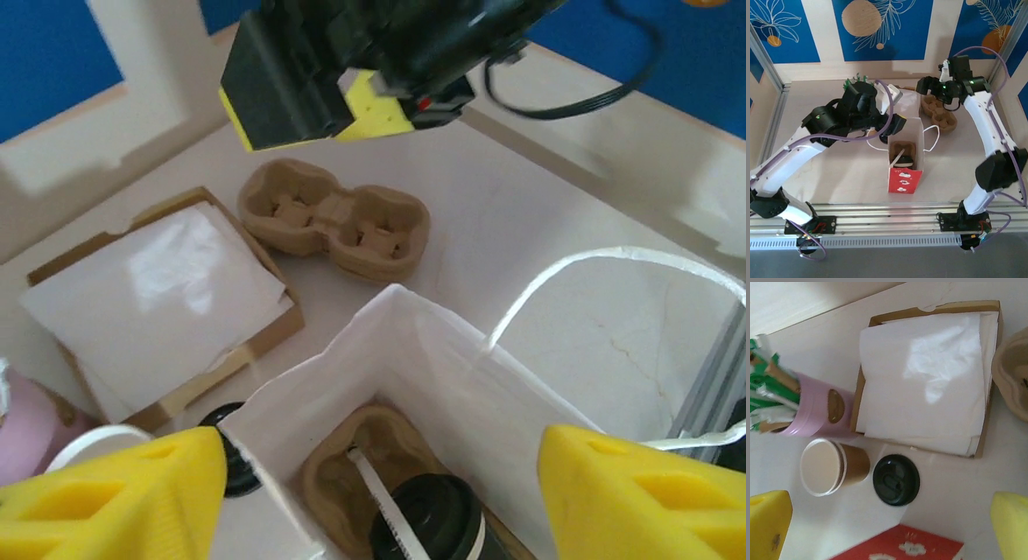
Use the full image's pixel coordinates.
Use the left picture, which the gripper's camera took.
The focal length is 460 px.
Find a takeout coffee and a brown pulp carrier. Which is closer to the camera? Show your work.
Takeout coffee: pixel (426, 526), depth ≈ 31.3 cm
Brown pulp carrier: pixel (350, 468), depth ≈ 41.0 cm
Depths: 31.3 < 41.0
Closer: takeout coffee
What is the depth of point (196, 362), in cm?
46.4
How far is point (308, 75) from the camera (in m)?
0.20
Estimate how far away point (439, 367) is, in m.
0.28
